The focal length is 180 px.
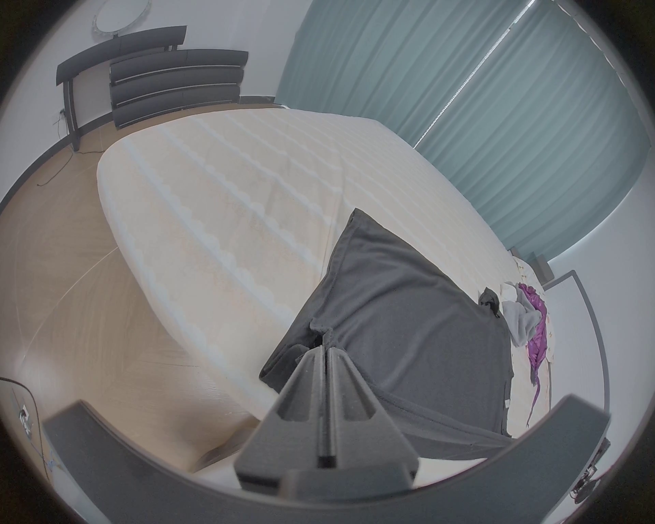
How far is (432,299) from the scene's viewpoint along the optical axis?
27.7 centimetres

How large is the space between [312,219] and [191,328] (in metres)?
0.207

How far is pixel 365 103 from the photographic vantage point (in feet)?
3.969

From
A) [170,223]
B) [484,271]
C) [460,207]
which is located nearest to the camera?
[170,223]

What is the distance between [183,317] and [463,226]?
859mm

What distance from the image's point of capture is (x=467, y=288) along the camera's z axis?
1.195 feet

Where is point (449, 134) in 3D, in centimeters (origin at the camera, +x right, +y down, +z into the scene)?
(96.3, -100.3, 102.1)

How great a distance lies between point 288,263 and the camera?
0.684ft

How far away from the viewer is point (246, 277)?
179 millimetres

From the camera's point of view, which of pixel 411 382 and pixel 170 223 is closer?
pixel 170 223

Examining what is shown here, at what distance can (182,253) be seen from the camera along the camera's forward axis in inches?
6.25

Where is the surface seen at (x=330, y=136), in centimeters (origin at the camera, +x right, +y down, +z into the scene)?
(1.1, -38.5, 47.2)

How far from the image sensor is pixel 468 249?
0.497 meters

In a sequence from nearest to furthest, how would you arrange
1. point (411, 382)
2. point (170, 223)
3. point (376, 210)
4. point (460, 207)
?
1. point (170, 223)
2. point (411, 382)
3. point (376, 210)
4. point (460, 207)

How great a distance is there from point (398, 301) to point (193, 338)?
0.834 feet

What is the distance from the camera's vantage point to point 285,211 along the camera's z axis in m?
0.246

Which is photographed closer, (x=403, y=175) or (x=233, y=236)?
(x=233, y=236)

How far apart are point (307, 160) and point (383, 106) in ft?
4.813

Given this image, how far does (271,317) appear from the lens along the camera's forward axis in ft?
0.562

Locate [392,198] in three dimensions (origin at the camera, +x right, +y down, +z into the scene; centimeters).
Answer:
(16.3, -15.9, 41.0)

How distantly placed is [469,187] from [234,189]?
1.704 metres

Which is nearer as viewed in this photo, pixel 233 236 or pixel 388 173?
pixel 233 236

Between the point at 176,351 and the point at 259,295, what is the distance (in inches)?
19.29
